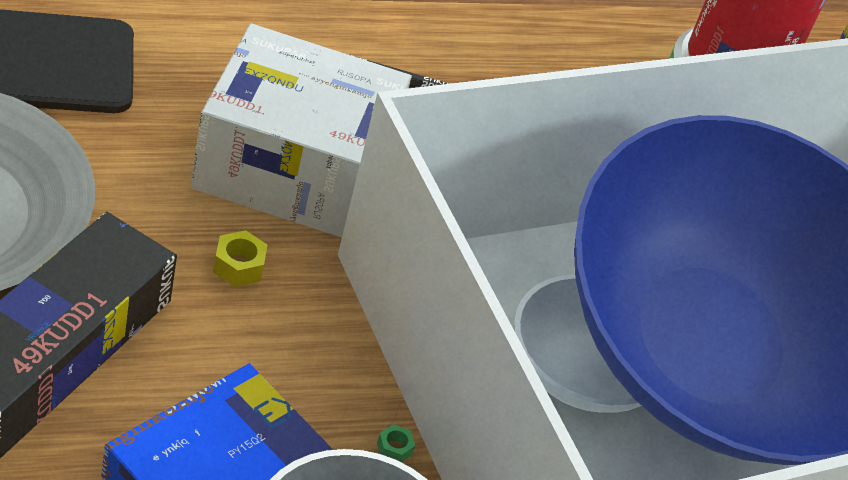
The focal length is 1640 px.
**Question:** For this image, is the camera closer to point (363,110) or not, when compared with point (694,0)?
A. No B. Yes
**Answer:** B.

**Question:** The bowl at (723,284) — depth?
A. 29.3 cm B. 88.1 cm C. 16.9 cm D. 50.8 cm
**Answer:** B.

**Question:** Quick one: depth of the nut at (399,437)?
A. 26.4 cm B. 15.0 cm C. 81.6 cm D. 46.4 cm
**Answer:** C.

**Question:** i need the depth for point (629,121)
A. 144.9 cm B. 89.9 cm
**Answer:** B.

**Question:** Does the gap between the lens and the box at (289,128) exceed 200 cm?
A. No B. Yes
**Answer:** A.

**Question:** Say the depth of point (633,64).
A. 87.1 cm B. 59.3 cm
**Answer:** A.

**Question:** How distant is the bowl at (723,284) from the box at (289,128)?
A. 16.5 cm B. 11.0 cm C. 24.7 cm
**Answer:** C.

